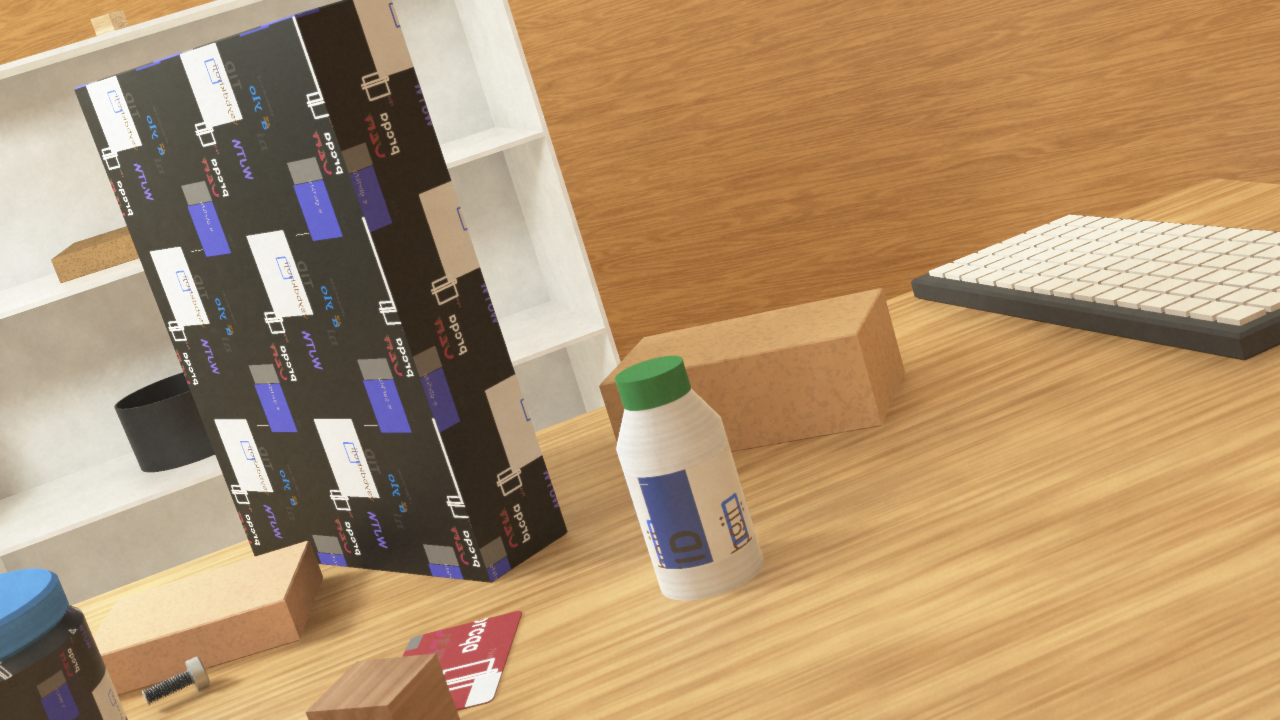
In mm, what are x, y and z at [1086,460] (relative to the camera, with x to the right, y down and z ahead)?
(195, 44, 697)

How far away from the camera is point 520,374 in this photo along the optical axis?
250.3 cm

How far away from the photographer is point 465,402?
760mm

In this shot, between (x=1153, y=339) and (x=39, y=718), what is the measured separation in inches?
21.69

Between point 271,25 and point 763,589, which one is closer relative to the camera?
point 763,589

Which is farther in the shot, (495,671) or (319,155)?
(319,155)

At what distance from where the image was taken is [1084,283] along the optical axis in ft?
2.929

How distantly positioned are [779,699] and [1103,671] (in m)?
0.115

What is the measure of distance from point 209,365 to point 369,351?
0.497ft

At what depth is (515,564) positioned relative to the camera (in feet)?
2.555

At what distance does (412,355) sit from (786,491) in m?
0.190

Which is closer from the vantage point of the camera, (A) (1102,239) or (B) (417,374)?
(B) (417,374)

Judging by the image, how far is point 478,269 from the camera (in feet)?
2.519

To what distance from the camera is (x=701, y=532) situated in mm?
669

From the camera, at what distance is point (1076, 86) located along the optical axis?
331.1cm

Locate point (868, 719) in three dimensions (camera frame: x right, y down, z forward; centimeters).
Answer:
(7.7, 12.2, 54.0)

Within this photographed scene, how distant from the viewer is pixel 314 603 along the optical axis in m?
0.816
